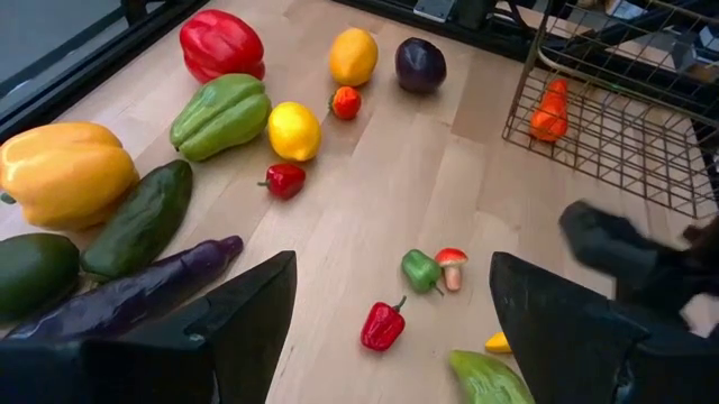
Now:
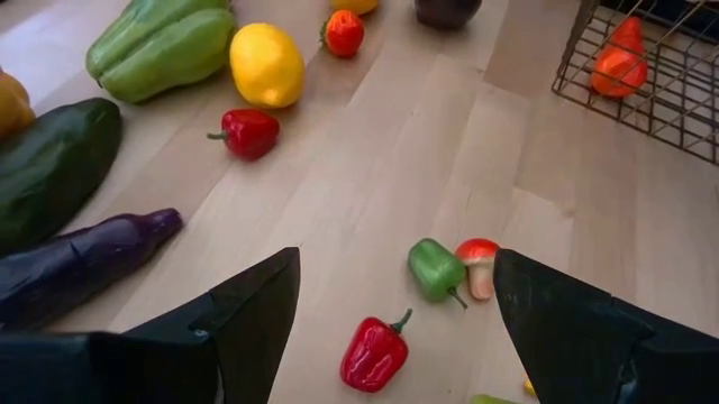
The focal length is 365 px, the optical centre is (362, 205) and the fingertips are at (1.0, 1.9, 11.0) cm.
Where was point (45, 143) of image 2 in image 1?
[152, 194]
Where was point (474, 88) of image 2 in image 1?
[444, 138]
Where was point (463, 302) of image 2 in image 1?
[441, 291]
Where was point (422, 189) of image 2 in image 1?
[409, 214]
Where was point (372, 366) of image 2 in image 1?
[381, 333]
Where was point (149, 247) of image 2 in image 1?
[225, 262]
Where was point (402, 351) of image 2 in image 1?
[401, 323]
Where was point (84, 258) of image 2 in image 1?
[190, 269]
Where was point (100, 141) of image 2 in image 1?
[183, 190]
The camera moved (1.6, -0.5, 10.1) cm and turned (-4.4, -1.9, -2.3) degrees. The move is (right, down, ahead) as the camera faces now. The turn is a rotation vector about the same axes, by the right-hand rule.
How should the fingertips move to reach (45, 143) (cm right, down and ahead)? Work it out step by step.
Same point in image 1: (152, 194)
Lens distortion: small
With the camera's turn undone = (152, 194) rotated by (4.4, 1.9, 2.3) degrees = (168, 158)
Parallax in x = 168 - 45 = 123 px
Pixels from centre = 168 - 362 = -194 px
Depth = (focal length * move right - pixels from centre * move ahead) / parallax = (365 * 1.6 - (-194) * 10.1) / 123 = (584 - (-1959.4)) / 123 = 2543.4 / 123 = 20.7 cm
Right of the camera ~ -18.3 cm
Down from the camera ~ -3.6 cm
From the fingertips = (right, down, depth) - fingertips = (-18.3, -3.6, 20.7) - (1.0, 1.9, 11.0) = (-19.3, -5.5, 9.7) cm
Would closing now pinch that exact spot? no
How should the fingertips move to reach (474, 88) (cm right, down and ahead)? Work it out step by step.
Same point in image 1: (444, 138)
Lens distortion: small
With the camera's turn undone = (444, 138) rotated by (4.4, 1.9, 2.3) degrees = (462, 112)
Parallax in y = 112 - 88 = 24 px
Pixels from centre = 112 - 205 = -93 px
Depth = (focal length * move down - pixels from centre * move ahead) / parallax = (365 * (-0.5) - (-93) * 10.1) / 24 = (-182.5 - (-939.3)) / 24 = 756.8 / 24 = 31.5 cm
Right of the camera = (x - centre x) * depth / focal length = (474 - 362) * 31.5 / 365 = 9.7 cm
Down from the camera = (y - centre y) * depth / focal length = (88 - 205) * 31.5 / 365 = -10.1 cm
From the fingertips = (right, down, depth) - fingertips = (9.7, -10.1, 31.5) - (1.0, 1.9, 11.0) = (8.7, -12.0, 20.5) cm
Would closing now pinch that exact spot? no
